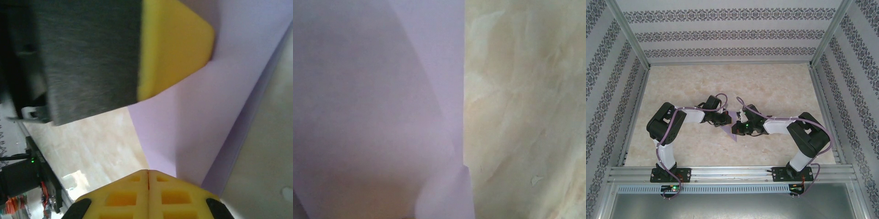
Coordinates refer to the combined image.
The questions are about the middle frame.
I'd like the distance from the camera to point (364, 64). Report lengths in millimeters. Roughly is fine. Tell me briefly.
Point (364, 64) appears at a camera distance of 67 millimetres.
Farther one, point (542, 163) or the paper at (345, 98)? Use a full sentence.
When point (542, 163) and the paper at (345, 98) are compared by camera distance, the farther is point (542, 163).
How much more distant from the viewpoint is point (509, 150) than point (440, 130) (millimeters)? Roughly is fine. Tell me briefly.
Depth-wise, point (509, 150) exceeds point (440, 130) by 43 millimetres.
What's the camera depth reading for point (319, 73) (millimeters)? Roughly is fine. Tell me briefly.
Point (319, 73) appears at a camera distance of 59 millimetres.
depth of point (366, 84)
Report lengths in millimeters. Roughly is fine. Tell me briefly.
The distance from the camera to point (366, 84) is 69 millimetres.
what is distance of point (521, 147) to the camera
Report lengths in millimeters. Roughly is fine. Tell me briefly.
From the lens, point (521, 147) is about 144 millimetres away.
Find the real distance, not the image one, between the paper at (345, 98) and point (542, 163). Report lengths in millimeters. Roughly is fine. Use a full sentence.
Measured point to point, the paper at (345, 98) and point (542, 163) are 140 millimetres apart.
